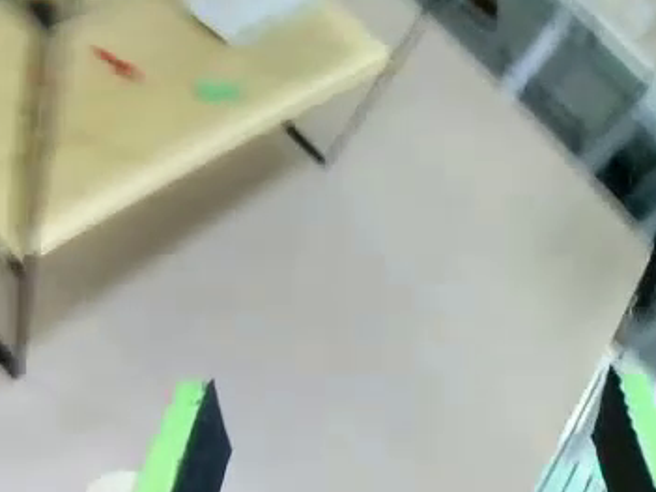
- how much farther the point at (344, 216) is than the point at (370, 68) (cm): 12.7
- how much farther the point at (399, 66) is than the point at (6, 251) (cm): 63.2
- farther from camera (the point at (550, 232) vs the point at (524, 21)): point at (524, 21)
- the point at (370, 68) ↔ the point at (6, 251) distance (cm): 37.7
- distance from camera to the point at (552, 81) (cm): 341.3
